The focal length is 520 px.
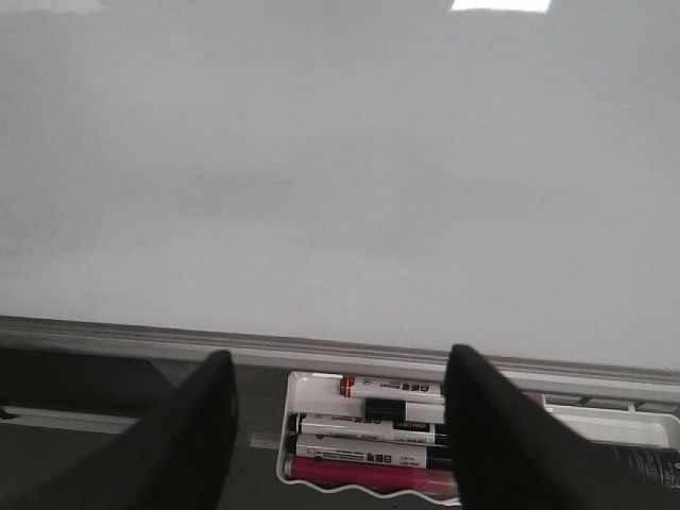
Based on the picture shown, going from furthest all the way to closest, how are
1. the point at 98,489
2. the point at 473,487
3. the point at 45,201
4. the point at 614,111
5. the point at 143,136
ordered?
the point at 45,201
the point at 143,136
the point at 614,111
the point at 473,487
the point at 98,489

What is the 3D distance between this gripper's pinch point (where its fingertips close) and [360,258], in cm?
14.5

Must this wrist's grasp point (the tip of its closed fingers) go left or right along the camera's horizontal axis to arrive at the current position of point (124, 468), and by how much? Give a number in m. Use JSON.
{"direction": "left", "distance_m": 0.030}

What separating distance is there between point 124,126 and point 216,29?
65 mm

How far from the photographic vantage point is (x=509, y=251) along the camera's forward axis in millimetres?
249

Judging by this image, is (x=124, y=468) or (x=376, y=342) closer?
(x=124, y=468)

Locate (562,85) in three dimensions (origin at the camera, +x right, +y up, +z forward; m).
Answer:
(0.090, 0.065, 0.215)

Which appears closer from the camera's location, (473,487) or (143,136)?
(473,487)

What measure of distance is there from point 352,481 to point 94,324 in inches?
8.83

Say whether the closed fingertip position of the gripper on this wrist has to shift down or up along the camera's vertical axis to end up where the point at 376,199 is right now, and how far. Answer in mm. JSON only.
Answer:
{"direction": "up", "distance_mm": 53}

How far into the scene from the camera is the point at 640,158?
0.736ft

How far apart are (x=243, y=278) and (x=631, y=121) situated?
0.194 meters

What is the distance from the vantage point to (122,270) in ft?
0.916

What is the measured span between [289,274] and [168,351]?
0.293ft

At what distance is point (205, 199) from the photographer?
0.256 m

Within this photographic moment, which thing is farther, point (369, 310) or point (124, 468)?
point (369, 310)

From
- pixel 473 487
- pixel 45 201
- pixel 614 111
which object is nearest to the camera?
pixel 473 487

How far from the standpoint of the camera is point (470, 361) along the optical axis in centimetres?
10.5

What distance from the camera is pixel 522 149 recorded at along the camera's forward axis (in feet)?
0.748

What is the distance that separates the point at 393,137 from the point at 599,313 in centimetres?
13.5

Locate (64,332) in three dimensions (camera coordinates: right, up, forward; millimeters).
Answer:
(-159, -50, 298)

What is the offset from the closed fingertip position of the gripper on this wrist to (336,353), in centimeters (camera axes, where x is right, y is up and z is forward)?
(-0.5, -2.7, 16.5)

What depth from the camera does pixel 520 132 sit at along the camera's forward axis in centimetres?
22.5

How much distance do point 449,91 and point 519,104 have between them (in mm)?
29

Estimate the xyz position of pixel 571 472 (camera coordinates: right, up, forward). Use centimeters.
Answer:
(3.0, -3.0, 6.9)

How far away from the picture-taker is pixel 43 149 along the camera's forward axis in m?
0.254

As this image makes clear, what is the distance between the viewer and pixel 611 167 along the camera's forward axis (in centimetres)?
22.7
